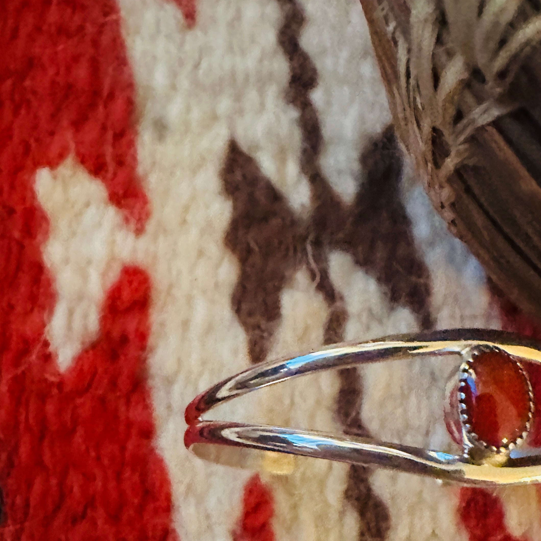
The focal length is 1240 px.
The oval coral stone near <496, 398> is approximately 0.4 inches in width.
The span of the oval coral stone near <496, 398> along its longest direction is 0.5 inches.
